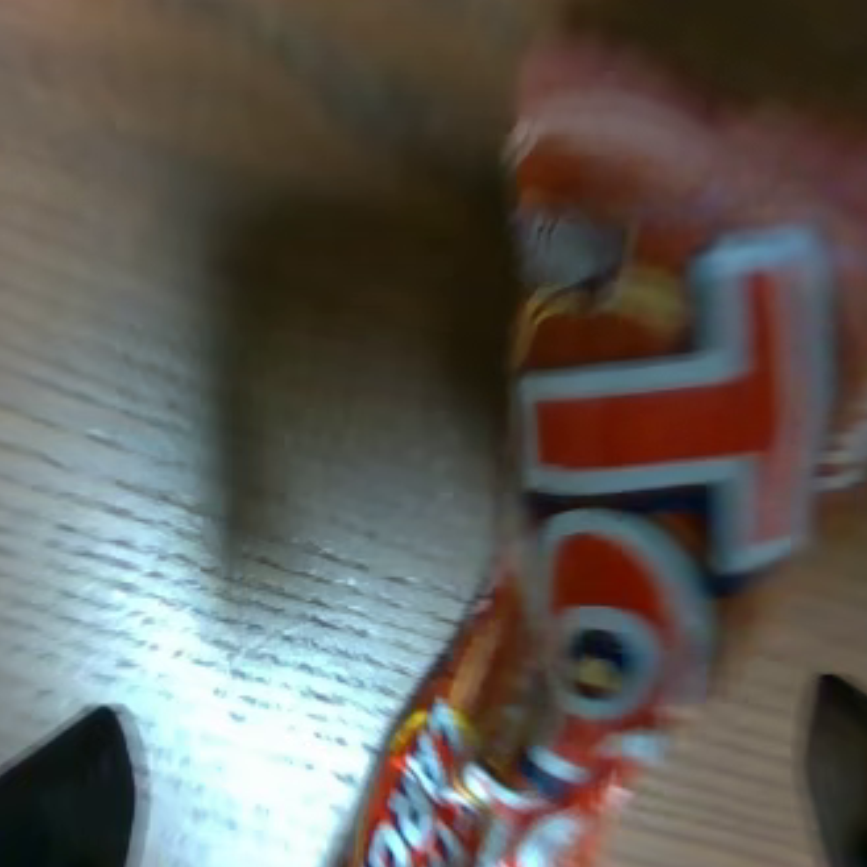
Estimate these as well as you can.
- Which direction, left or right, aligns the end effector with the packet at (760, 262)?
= right
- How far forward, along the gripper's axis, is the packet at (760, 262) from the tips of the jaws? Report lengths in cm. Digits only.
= 0.6
